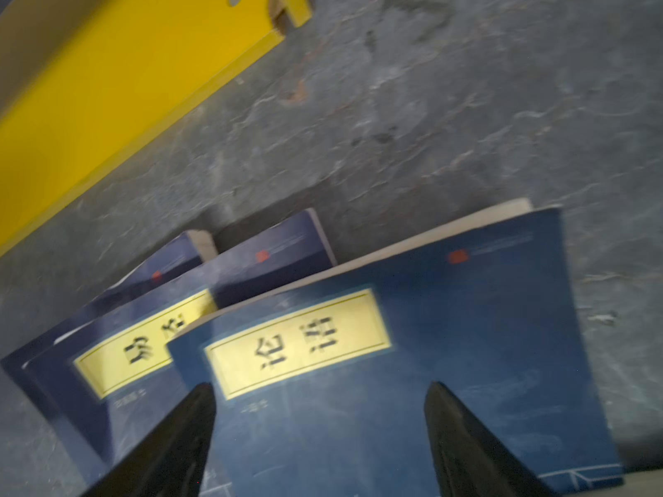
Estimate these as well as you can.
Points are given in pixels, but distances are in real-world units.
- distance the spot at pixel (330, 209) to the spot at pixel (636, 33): 16.6 cm
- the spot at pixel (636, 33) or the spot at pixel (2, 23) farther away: The spot at pixel (2, 23)
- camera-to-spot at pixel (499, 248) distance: 12.3 cm
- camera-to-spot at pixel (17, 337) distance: 27.9 cm
